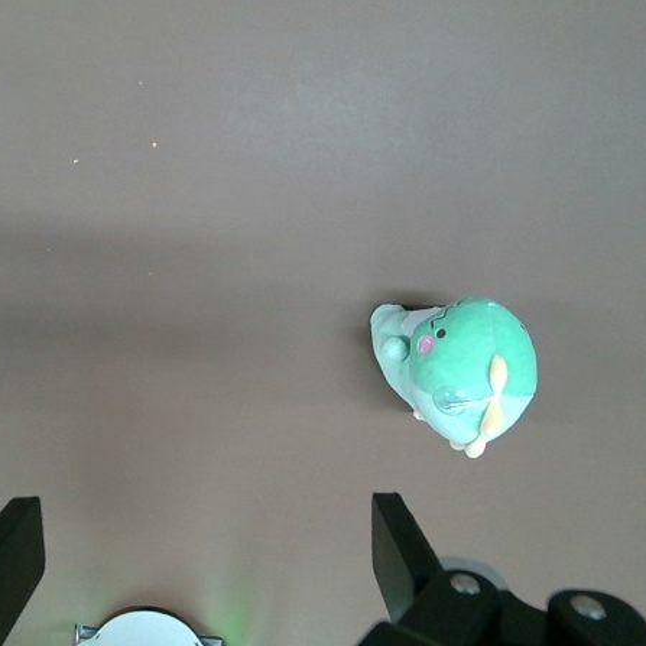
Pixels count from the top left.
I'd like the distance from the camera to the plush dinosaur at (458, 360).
44.5 centimetres
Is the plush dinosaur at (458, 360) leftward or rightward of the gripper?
right
